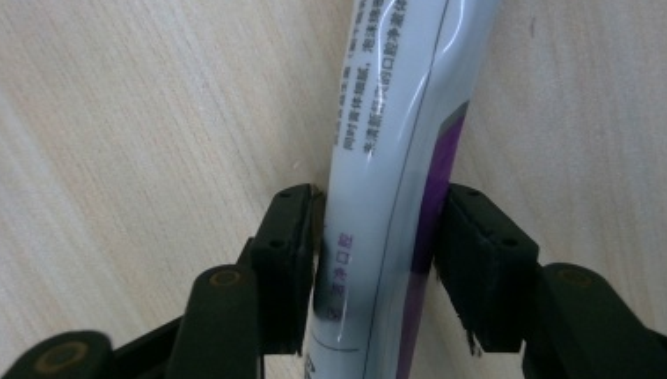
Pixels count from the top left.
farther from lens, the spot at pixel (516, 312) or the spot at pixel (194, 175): the spot at pixel (194, 175)
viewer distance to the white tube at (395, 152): 2.8 inches
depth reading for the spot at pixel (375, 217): 2.9 inches
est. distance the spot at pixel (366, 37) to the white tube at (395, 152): 0.8 inches
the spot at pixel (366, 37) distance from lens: 2.7 inches
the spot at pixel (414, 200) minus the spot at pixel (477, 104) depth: -0.8 inches
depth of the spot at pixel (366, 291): 3.1 inches
